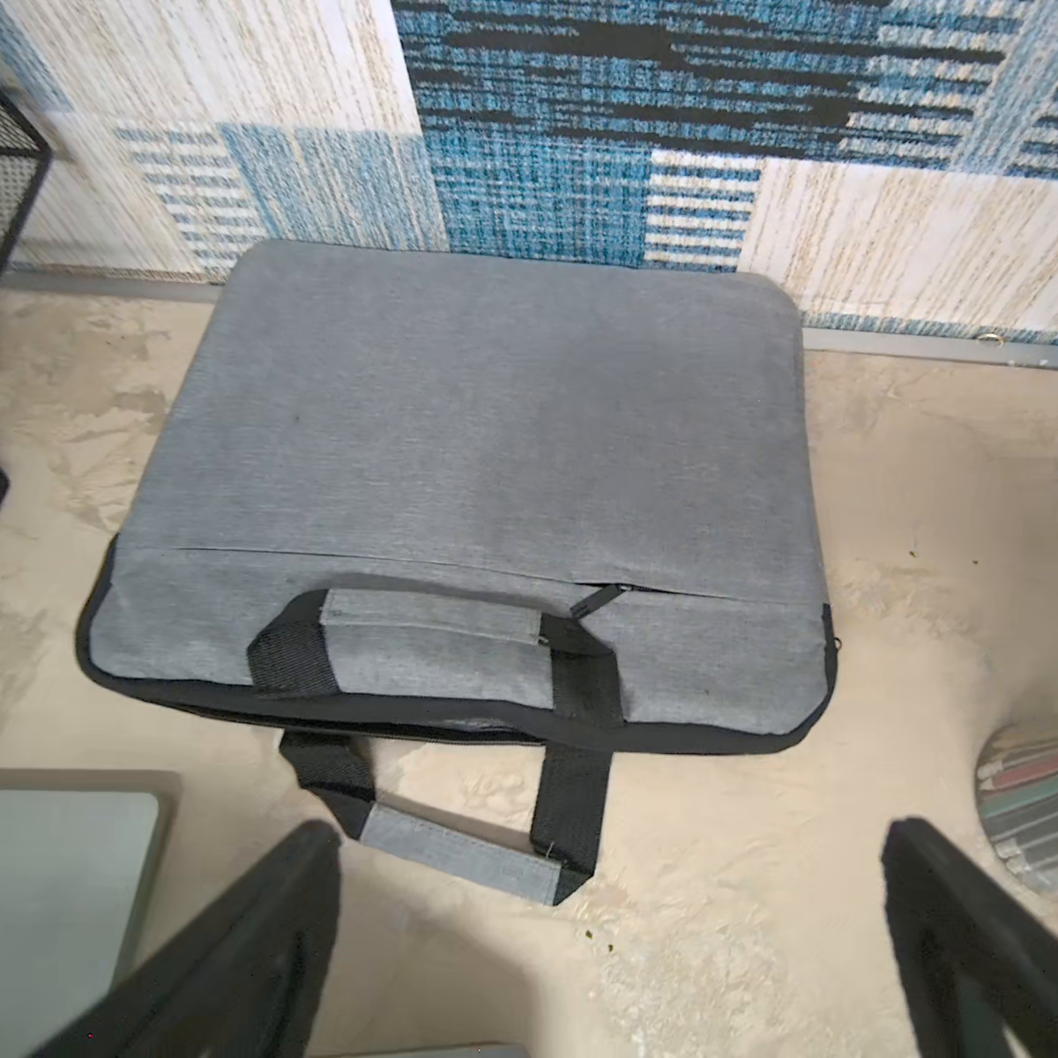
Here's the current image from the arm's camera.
[request] width check, the bag at (490, 459) vs 0.2m: is it wider
(yes/no)
[reply] Yes.
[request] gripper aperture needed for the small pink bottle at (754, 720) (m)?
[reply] Not in frame.
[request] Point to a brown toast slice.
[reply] Not in the image.
